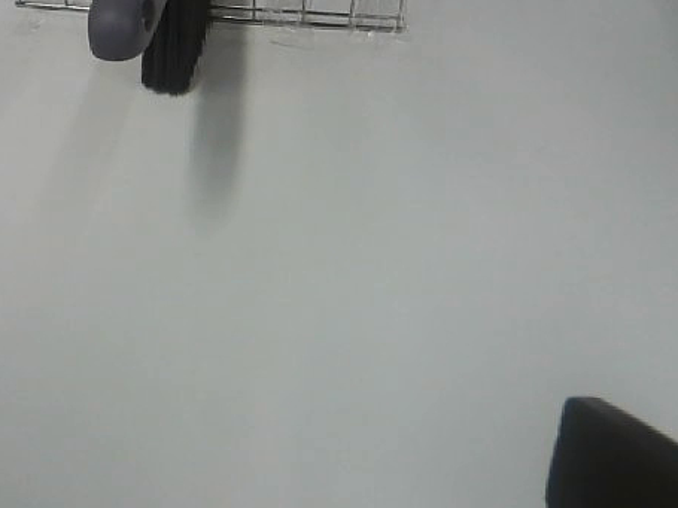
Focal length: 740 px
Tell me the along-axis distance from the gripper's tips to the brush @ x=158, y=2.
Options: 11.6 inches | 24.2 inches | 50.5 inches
11.6 inches

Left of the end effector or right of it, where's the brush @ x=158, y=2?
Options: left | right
left

